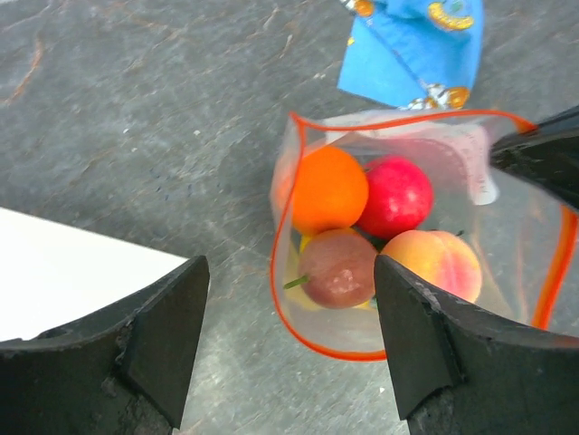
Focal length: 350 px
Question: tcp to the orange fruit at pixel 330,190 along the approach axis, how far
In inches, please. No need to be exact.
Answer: Still 4 inches.

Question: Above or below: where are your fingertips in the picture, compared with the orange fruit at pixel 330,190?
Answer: The fingertips appear below the orange fruit at pixel 330,190 in the picture.

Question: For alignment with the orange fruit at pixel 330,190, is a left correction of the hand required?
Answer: no

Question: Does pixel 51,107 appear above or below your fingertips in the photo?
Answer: In the photo, pixel 51,107 is above the fingertips.

